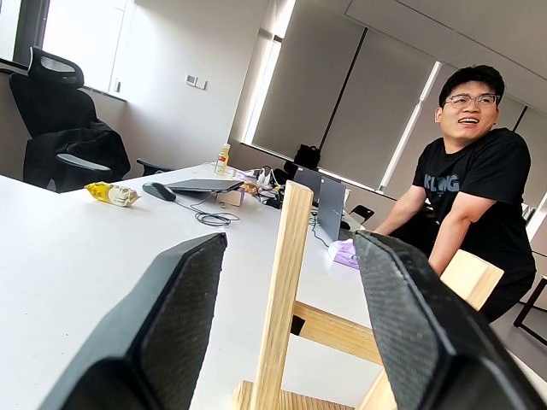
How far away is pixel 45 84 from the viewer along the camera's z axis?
1296mm

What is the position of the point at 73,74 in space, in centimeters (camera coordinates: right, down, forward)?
(-115.6, -81.7, 142.9)

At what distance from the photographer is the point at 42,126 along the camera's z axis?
4.184ft

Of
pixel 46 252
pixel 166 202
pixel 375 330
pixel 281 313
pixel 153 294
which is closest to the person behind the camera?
pixel 153 294

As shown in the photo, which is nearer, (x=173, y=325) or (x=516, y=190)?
(x=173, y=325)

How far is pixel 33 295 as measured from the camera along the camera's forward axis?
30.1cm

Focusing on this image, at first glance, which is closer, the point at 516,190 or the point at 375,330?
the point at 375,330

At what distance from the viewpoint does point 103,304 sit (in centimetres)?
32.8

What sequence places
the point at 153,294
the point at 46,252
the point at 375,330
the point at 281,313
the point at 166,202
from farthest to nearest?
the point at 166,202, the point at 46,252, the point at 281,313, the point at 375,330, the point at 153,294

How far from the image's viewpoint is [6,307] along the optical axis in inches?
10.74

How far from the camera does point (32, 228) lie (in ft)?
1.368

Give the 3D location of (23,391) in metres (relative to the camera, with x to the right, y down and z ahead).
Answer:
(-0.214, 0.140, 0.208)

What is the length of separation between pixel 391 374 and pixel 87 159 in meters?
1.691

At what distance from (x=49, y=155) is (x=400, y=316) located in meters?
1.611

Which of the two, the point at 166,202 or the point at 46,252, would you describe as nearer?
the point at 46,252

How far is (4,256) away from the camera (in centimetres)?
33.8

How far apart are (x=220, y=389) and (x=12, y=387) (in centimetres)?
17.8

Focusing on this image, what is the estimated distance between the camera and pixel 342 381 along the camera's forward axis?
0.355m

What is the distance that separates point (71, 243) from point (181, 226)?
0.245 metres

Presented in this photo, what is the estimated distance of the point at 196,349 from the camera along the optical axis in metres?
0.074

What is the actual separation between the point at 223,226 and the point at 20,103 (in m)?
1.266

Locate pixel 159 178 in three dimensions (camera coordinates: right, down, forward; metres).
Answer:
(-0.478, -0.168, 1.003)

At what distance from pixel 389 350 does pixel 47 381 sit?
0.298 m
